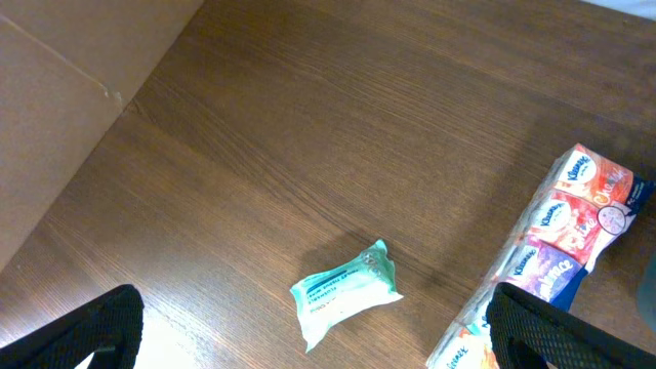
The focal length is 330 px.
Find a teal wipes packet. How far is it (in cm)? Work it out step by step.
Pixel: (340, 291)
Edge pixels: (298, 319), (394, 264)
Size in the image = √((394 − 298)² + (319 − 264)²) = 111 px
Real size ≈ 11.6 cm
Depth = focal length × real size ÷ size in the image = 330 × 11.6 ÷ 111 = 34.5 cm
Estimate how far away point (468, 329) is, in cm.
29.8
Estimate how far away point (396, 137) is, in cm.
42.4
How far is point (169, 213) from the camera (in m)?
0.453
